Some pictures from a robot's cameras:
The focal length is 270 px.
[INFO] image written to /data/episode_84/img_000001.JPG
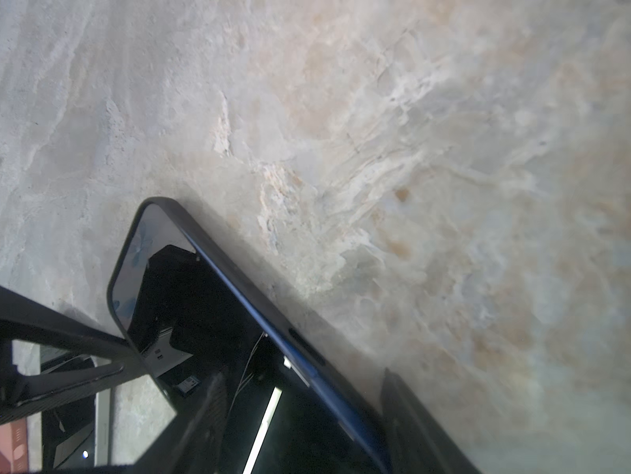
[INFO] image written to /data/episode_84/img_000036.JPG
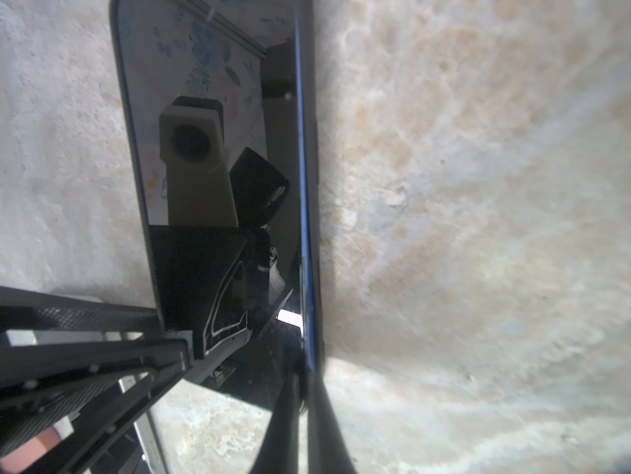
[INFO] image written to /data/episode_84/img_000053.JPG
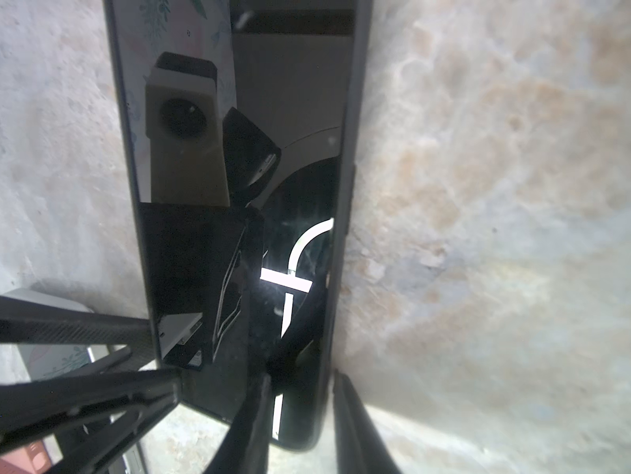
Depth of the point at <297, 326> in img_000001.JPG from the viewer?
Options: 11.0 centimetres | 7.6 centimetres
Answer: 11.0 centimetres
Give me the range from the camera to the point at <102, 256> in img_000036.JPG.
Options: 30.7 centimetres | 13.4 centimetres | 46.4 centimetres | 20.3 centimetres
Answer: 13.4 centimetres
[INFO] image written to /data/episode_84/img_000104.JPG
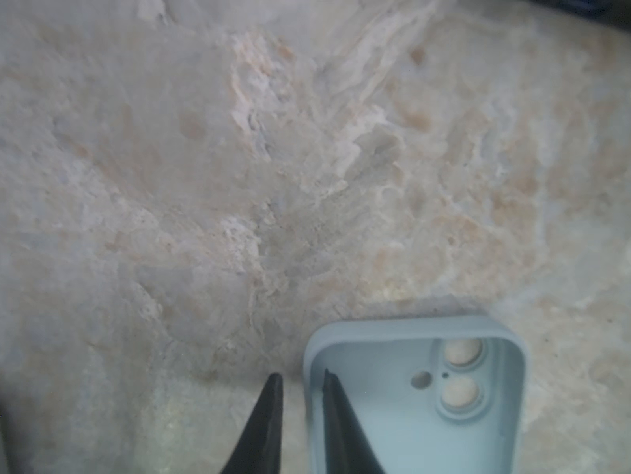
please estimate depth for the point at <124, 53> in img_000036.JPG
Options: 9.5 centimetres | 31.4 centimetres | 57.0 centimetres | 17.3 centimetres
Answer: 9.5 centimetres
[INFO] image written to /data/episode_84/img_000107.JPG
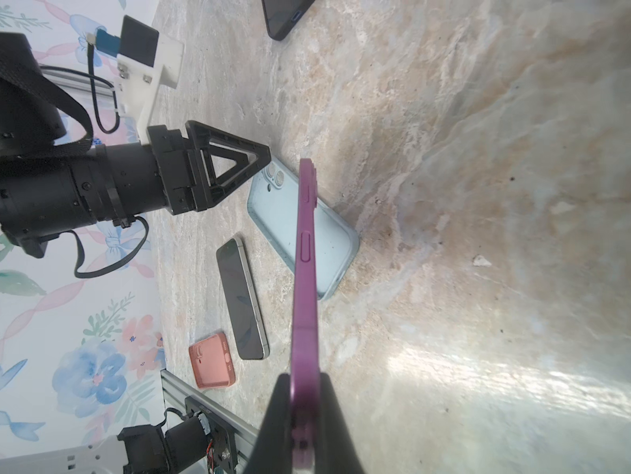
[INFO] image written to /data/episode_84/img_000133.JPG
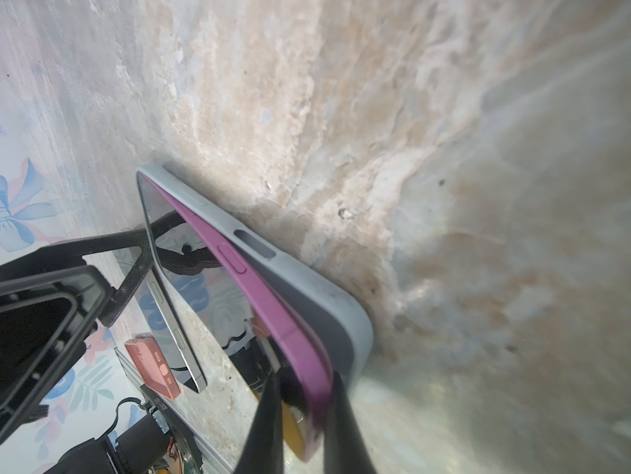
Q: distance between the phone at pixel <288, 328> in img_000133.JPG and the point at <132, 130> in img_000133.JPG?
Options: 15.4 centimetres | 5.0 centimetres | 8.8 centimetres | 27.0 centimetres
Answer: 15.4 centimetres
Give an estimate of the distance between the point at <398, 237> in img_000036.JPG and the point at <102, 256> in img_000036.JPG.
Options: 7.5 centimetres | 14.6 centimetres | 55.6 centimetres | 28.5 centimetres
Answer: 14.6 centimetres
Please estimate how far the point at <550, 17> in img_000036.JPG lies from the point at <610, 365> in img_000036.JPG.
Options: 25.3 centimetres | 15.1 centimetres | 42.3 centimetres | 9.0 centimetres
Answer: 9.0 centimetres
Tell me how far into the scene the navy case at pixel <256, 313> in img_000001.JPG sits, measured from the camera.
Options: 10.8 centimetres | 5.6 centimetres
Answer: 10.8 centimetres
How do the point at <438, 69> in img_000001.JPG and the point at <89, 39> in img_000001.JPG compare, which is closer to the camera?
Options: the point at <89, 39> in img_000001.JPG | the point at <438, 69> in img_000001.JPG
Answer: the point at <438, 69> in img_000001.JPG
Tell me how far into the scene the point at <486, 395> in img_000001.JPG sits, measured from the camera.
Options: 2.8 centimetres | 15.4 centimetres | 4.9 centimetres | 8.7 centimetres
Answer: 8.7 centimetres
